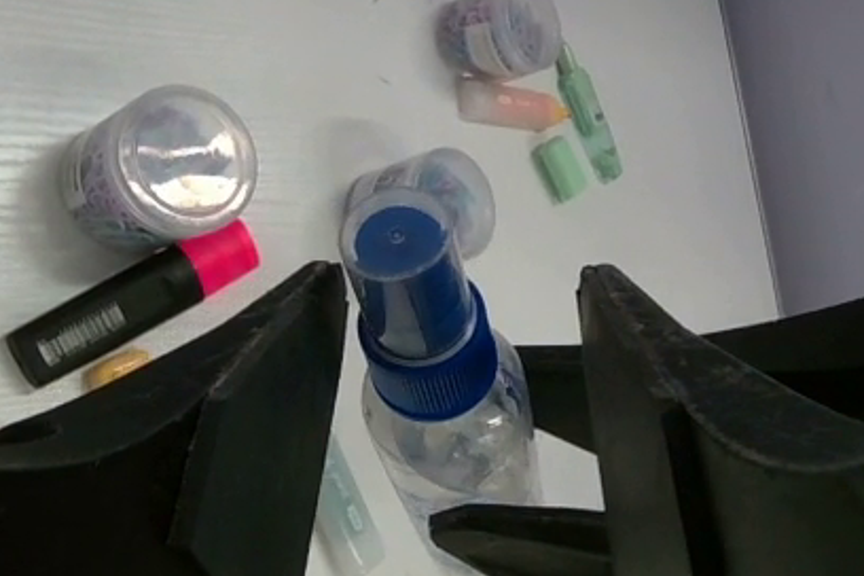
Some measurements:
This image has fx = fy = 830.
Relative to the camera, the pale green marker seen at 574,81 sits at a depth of 59.9 cm.
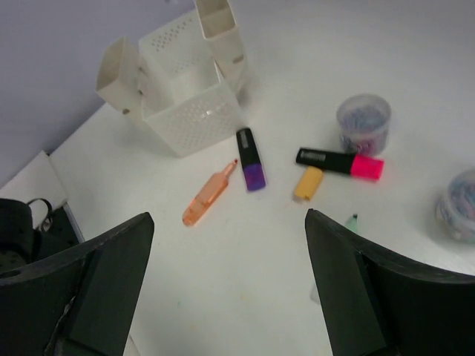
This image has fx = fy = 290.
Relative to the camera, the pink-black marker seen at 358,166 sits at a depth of 34.4 cm.
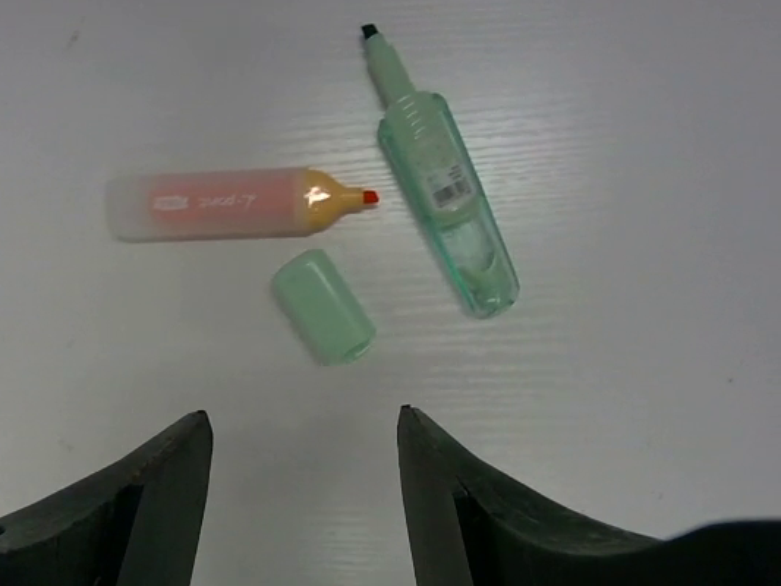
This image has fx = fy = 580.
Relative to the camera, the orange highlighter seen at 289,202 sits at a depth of 22.2 cm.
